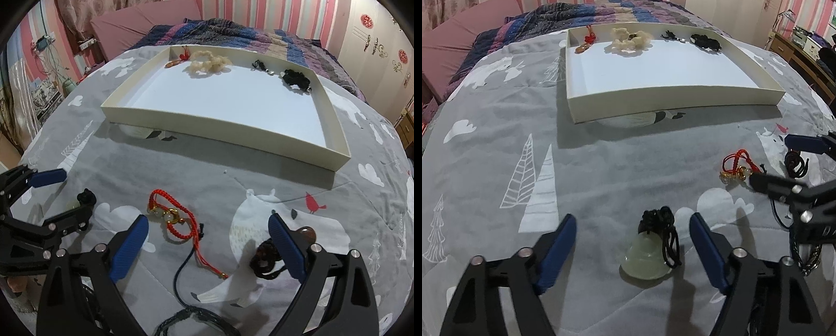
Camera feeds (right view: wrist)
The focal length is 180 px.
Query: Camera-to-jade pendant @ (645, 262) range in cm? Number only.
Result: 11.1
Query: Depth ordering question: the point at (771, 200) in front of the point at (513, 80) relative to the camera? Answer yes or no.
Result: Yes.
Query: distance camera the bed @ (602, 169)
[cm] Number only.
Result: 15.4
Query: Guess how far the point at (586, 163) is from the lens. [cm] Number only.
Result: 15.6
